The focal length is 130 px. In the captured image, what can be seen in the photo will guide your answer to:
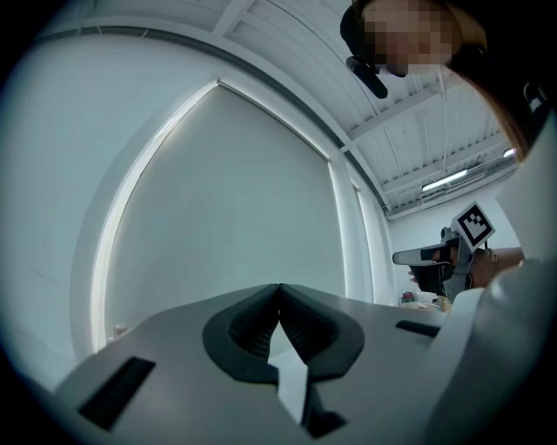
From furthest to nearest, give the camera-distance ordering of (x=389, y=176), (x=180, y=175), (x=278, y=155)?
(x=389, y=176)
(x=278, y=155)
(x=180, y=175)

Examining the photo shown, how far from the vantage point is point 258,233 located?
688 millimetres

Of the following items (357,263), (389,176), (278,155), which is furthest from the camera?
(389,176)

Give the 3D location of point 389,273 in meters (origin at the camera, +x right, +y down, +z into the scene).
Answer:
(2.546, 1.190, 2.413)

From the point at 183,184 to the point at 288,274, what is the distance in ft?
2.346

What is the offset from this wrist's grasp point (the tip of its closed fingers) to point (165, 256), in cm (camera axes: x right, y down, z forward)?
(-42.6, 7.4, 27.5)

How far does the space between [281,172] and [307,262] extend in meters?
0.696

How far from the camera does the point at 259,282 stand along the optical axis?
1.977 ft

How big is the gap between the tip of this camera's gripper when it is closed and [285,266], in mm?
660

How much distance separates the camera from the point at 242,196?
0.686 metres

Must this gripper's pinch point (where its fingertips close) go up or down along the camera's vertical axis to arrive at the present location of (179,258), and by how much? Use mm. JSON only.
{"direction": "down", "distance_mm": 84}

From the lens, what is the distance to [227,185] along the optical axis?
644mm

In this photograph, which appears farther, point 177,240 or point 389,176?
point 389,176

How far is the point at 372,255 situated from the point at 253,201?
241.2 centimetres

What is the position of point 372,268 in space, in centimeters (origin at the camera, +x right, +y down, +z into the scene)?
(168.5, 83.3, 201.6)

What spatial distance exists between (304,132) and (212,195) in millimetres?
1416

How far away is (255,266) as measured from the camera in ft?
2.024

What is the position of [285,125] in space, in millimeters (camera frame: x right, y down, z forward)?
(59, -1080, 1268)

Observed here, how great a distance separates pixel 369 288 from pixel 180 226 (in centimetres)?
167.3

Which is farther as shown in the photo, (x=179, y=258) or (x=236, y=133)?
(x=236, y=133)

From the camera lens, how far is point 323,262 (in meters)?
1.004

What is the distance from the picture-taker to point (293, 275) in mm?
762

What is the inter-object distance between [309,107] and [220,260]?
1886 mm

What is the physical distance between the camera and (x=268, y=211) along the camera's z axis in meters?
0.775

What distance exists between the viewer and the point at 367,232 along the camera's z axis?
7.335 feet

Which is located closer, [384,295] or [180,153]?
[180,153]

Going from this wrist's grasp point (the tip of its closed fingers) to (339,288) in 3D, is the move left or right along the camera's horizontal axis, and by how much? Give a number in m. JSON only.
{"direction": "right", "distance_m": 0.546}
